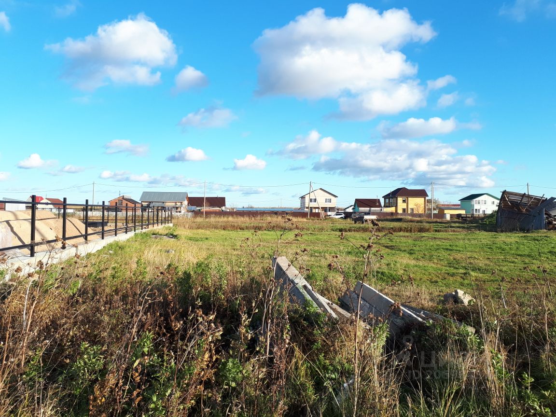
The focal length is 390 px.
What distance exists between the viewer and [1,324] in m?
3.77

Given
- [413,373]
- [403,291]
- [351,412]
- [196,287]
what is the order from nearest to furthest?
1. [351,412]
2. [413,373]
3. [196,287]
4. [403,291]

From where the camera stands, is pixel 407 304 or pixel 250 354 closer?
pixel 250 354

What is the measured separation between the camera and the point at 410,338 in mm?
4031

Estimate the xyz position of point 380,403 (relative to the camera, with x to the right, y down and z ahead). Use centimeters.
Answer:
(73, 140, 279)

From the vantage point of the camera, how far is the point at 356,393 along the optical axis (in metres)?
2.72

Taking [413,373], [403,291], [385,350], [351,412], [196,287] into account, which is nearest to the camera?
[351,412]

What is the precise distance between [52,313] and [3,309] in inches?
17.1

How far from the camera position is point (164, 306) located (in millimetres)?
4863

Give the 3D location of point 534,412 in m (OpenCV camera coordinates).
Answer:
(1.85, 1.47, 2.81)

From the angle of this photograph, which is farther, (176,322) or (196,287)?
(196,287)

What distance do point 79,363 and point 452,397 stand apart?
2989 millimetres

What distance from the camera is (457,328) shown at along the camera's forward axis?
12.9 feet

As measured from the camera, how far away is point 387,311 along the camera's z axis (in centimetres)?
448

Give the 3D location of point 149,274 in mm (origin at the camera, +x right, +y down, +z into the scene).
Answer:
(-2248, 1160, 6805)

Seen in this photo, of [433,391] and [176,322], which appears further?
[176,322]

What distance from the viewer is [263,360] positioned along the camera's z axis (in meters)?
3.43

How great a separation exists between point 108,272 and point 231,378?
4563 mm

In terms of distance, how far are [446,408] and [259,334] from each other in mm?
1801

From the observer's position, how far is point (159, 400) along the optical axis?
2680 millimetres

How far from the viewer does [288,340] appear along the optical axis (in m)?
3.04

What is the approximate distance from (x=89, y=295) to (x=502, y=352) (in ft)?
14.9

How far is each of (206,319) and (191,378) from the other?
446mm
